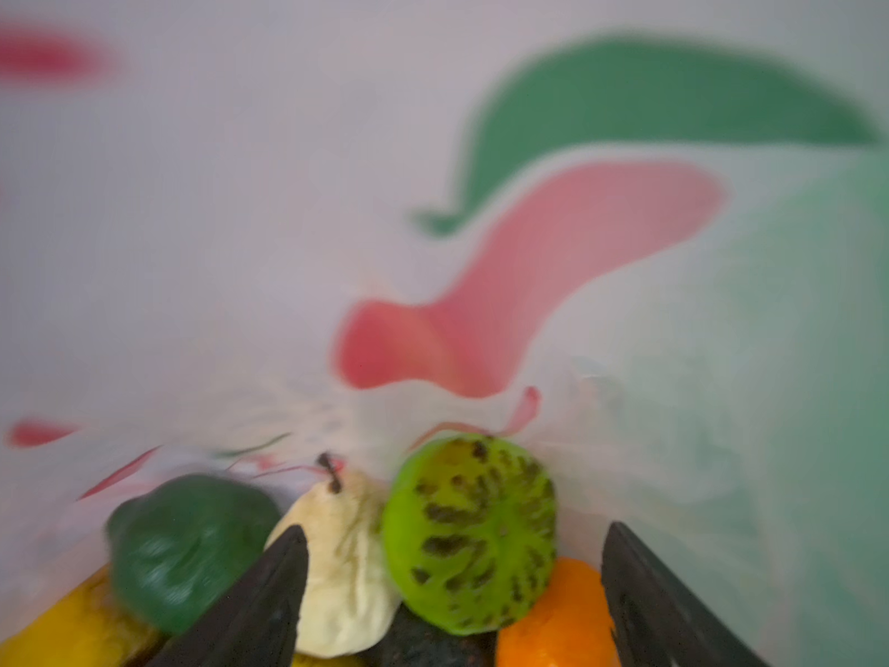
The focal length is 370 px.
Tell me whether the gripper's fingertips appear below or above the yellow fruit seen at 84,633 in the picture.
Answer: In the picture, the gripper's fingertips are above the yellow fruit seen at 84,633.
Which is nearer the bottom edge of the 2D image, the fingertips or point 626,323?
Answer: The fingertips are nearer the bottom of the 2D image than point 626,323.
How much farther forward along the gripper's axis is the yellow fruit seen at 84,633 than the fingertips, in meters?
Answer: Close to 0.035 meters.
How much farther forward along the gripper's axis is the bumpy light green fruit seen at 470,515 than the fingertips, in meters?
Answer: Close to 0.041 meters.
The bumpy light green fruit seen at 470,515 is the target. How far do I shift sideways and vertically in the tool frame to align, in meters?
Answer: You'd move 0.007 meters right and 0.042 meters down.
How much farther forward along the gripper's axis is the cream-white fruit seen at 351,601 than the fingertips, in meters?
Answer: Close to 0.033 meters.
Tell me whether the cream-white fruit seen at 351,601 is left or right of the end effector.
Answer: My answer: left.
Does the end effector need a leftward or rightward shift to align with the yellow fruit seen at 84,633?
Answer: Left, judging by the image.
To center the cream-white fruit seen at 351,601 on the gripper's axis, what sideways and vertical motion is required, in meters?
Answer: The gripper should go 0.044 meters left and 0.082 meters down.
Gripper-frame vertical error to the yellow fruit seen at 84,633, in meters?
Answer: The TCP, moving up or down in the end effector's frame to center on the yellow fruit seen at 84,633, needs to go 0.107 meters down.
